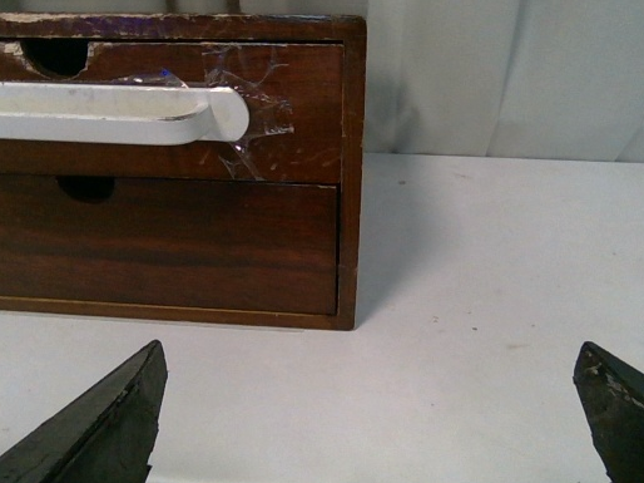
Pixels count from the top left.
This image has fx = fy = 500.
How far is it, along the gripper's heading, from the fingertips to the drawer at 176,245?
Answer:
Close to 21.3cm.
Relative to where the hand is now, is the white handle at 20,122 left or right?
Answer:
Left.
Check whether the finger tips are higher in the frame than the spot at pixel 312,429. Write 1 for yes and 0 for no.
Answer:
1.
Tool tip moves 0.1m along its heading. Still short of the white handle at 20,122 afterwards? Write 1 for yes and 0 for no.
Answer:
1
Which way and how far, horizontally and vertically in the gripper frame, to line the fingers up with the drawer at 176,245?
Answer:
The in-plane displacement from the gripper axis to the drawer at 176,245 amounts to 10.5cm left and 10.0cm down.
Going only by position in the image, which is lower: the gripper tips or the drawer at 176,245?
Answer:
The gripper tips are lower in the image.
